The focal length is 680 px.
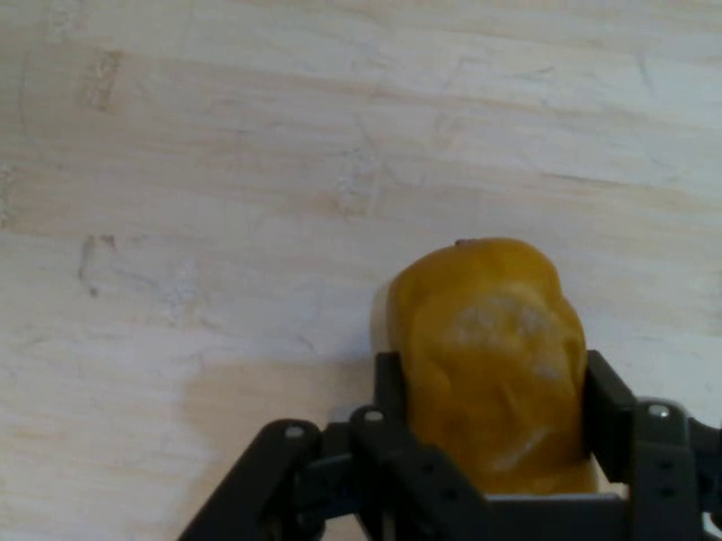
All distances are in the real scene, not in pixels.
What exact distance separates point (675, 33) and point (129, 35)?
0.643 ft

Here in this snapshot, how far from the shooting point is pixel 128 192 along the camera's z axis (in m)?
0.240

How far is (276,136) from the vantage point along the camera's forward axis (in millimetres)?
242

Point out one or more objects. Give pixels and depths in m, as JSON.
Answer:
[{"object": "potato", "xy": [496, 339], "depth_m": 0.164}]

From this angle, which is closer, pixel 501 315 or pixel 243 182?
pixel 501 315

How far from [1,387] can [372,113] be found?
6.17 inches

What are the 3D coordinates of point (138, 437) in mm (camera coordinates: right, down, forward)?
(-74, 56, 226)

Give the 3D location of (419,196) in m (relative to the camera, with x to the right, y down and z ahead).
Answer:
(0.020, -0.026, 0.238)

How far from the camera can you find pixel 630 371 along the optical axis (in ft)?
0.745

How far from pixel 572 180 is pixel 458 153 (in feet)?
0.132

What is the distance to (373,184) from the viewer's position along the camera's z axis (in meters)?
0.239

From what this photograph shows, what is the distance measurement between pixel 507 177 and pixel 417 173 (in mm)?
31

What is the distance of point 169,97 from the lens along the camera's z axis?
24.5cm

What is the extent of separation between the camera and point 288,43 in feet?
0.813

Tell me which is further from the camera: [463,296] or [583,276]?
[583,276]

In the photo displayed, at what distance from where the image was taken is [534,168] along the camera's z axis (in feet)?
0.783

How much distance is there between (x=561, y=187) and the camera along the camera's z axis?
237 millimetres
